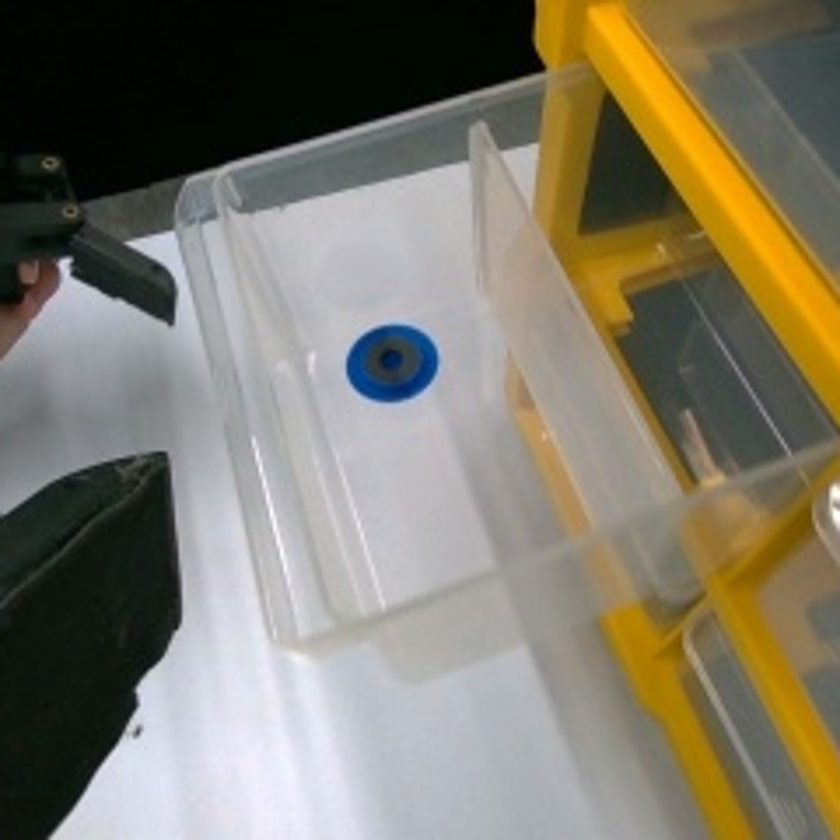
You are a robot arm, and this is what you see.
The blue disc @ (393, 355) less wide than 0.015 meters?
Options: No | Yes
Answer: No
